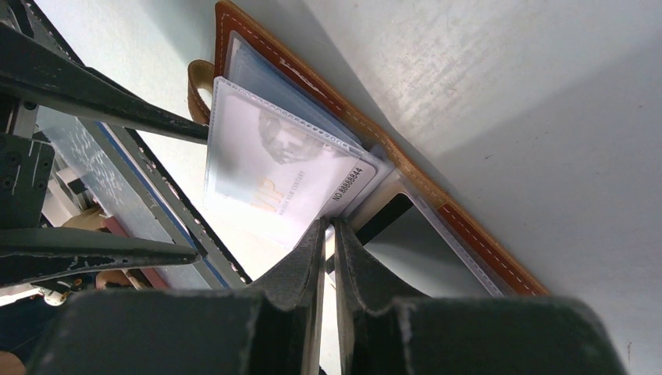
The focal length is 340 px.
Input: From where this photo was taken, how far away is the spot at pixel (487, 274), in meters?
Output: About 0.105 m
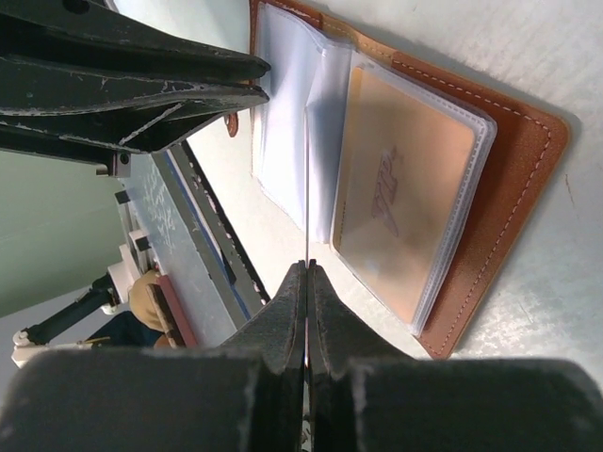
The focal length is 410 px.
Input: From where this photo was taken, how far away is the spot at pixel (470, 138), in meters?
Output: About 0.108 m
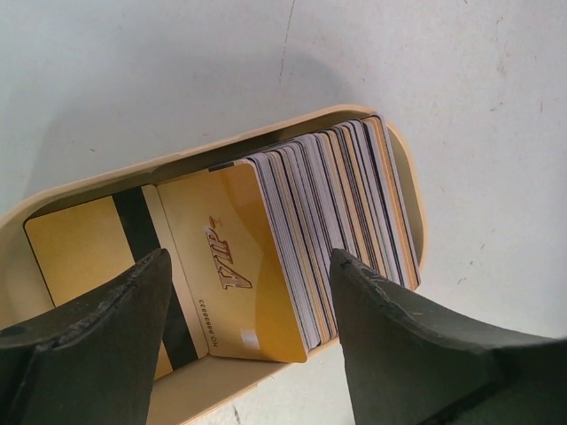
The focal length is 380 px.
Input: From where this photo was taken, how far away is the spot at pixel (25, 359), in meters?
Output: About 0.052 m
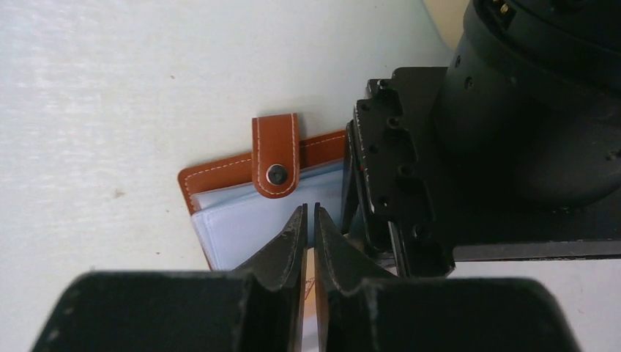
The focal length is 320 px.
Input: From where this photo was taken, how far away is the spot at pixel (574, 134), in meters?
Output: About 0.069 m
